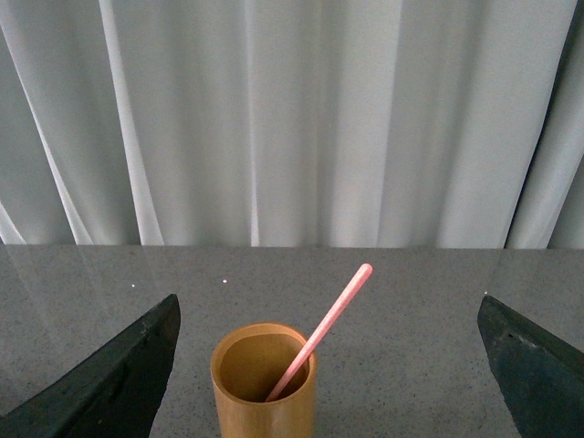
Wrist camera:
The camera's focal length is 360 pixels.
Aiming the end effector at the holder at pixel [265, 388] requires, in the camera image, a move down.
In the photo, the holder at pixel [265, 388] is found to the left of the gripper.
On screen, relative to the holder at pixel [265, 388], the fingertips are higher.
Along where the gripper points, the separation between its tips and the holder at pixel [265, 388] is 5 inches.
